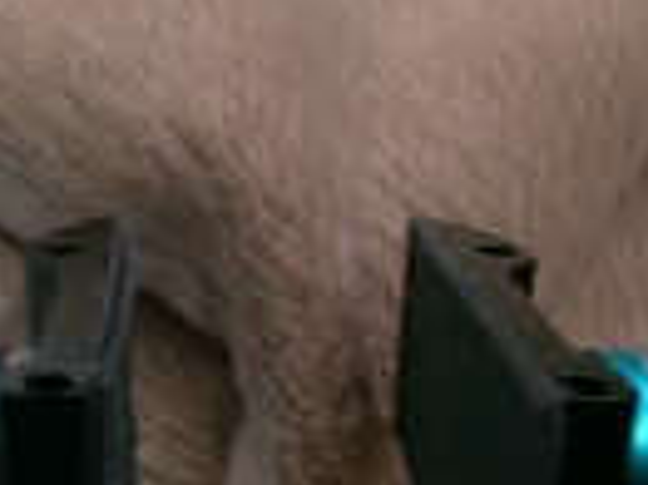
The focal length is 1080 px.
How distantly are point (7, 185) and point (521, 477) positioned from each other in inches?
2.63

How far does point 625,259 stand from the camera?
5.95 inches

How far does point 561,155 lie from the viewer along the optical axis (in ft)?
0.474

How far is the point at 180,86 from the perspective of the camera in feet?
0.394

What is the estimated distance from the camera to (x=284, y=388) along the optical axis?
102mm

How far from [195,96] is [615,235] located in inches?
2.57

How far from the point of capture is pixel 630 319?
0.144 metres

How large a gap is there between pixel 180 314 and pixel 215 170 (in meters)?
0.017

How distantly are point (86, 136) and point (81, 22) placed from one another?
19 millimetres

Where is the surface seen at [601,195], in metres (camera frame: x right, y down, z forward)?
(0.036, -0.006, 0.150)

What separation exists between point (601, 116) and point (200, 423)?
0.073 m

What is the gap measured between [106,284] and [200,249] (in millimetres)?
30

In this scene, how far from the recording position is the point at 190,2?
13.7cm

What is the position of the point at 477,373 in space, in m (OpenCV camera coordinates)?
(0.011, 0.010, 0.085)

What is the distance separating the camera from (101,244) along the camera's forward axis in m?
0.090

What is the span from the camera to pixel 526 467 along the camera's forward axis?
77mm

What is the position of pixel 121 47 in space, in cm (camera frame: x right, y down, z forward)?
(-2.4, -2.3, 12.4)

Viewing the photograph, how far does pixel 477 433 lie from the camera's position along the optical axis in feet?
0.277
